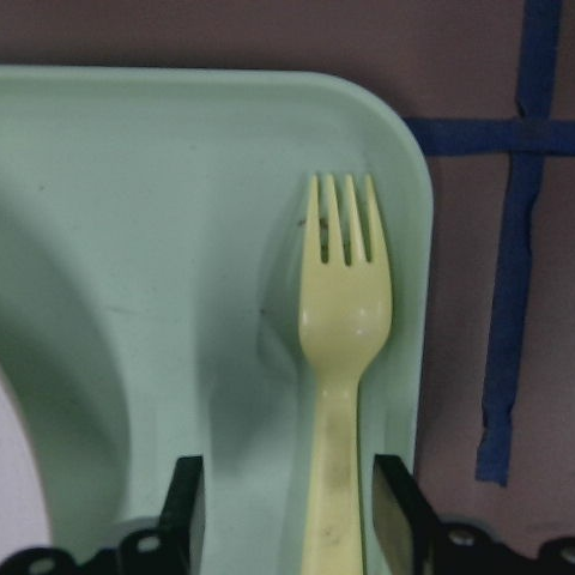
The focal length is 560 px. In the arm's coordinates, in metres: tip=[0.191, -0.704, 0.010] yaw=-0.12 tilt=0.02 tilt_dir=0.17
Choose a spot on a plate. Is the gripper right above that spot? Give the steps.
Plate: pixel (107, 216)
Going straight down, the gripper lands at: (285, 475)
Offset right in the picture ≈ -0.049 m
Offset up in the picture ≈ 0.079 m
Picture right, in the arm's axes = (cos(yaw), sin(yaw)) = (cos(-0.12), sin(-0.12)) = (0.993, -0.120)
Picture up, in the arm's axes = (-sin(yaw), cos(yaw)) = (0.120, 0.993)
Move = offset right × picture right + offset up × picture up = -0.049 × (0.993, -0.120) + 0.079 × (0.120, 0.993) = (-0.039, 0.084) m
Target = tip + move = (0.191, -0.704) + (-0.039, 0.084) = (0.152, -0.620) m
Length of the move = √((-0.039)² + 0.084²) = 0.093 m
Lined up (within 0.02 m)? 0.093 ≥ 0.02, so no
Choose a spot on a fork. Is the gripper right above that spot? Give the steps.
Fork: pixel (344, 320)
Going straight down, the gripper lands at: (285, 475)
Offset right in the picture ≈ 0.016 m
Offset up in the picture ≈ 0.049 m
Picture right, in the arm's axes = (cos(yaw), sin(yaw)) = (cos(-0.12), sin(-0.12)) = (0.993, -0.120)
Picture up, in the arm's axes = (-sin(yaw), cos(yaw)) = (0.120, 0.993)
Move = offset right × picture right + offset up × picture up = 0.016 × (0.993, -0.120) + 0.049 × (0.120, 0.993) = (0.022, 0.047) m
Target = tip + move = (0.191, -0.704) + (0.022, 0.047) = (0.213, -0.657) m
Length of the move = √(0.022² + 0.047²) = 0.052 m
Lined up (within 0.02 m)? 0.052 ≥ 0.02, so no
